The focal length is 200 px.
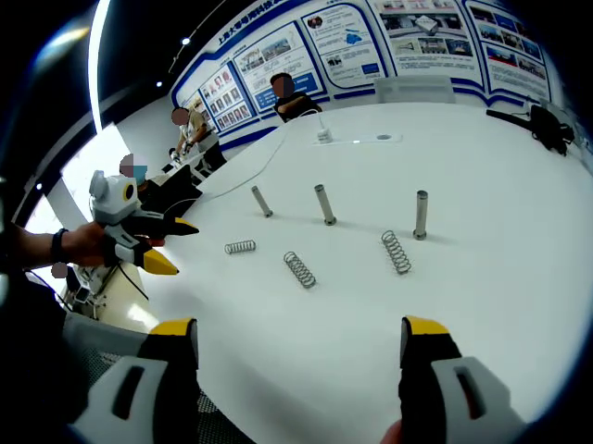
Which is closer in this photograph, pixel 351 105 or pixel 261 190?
pixel 261 190

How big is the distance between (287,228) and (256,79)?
2868 millimetres

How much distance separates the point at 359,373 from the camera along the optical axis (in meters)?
0.119

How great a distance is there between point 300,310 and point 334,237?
102 mm

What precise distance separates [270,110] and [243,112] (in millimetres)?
567

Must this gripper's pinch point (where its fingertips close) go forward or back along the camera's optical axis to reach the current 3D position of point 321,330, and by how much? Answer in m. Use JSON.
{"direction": "forward", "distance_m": 0.035}

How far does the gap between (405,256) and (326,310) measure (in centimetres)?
9.4

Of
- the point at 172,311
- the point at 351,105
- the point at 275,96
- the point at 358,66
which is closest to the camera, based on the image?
the point at 172,311

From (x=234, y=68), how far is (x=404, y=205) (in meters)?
3.220

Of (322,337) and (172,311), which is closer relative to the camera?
(322,337)

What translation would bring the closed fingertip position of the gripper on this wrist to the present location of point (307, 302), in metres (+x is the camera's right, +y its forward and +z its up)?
(0.003, 0.062, -0.013)

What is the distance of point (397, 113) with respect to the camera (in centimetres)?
58.8

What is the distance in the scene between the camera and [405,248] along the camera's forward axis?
0.190m

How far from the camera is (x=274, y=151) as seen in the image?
0.638 metres

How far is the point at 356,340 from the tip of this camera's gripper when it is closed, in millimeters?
57

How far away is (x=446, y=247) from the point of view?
16.7cm

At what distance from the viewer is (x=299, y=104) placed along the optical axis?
164.9 centimetres

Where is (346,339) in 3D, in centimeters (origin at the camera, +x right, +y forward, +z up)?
(3.9, 14.6, -9.4)

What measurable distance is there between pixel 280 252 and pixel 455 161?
1.159ft

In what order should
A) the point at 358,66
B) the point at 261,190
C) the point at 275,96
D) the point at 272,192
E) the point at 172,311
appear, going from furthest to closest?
1. the point at 275,96
2. the point at 358,66
3. the point at 261,190
4. the point at 272,192
5. the point at 172,311

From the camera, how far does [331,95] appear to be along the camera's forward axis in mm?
1879

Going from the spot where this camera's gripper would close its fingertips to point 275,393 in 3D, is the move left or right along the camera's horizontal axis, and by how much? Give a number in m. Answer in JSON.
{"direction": "left", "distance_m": 0.025}

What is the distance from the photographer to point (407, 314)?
0.460ft

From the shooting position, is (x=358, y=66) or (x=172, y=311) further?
(x=358, y=66)

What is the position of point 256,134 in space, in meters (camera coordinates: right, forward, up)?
(-0.738, 2.933, 1.588)

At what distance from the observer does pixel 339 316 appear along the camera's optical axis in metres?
0.164

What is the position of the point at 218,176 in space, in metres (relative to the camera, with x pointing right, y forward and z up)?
(-0.324, 0.701, 0.210)
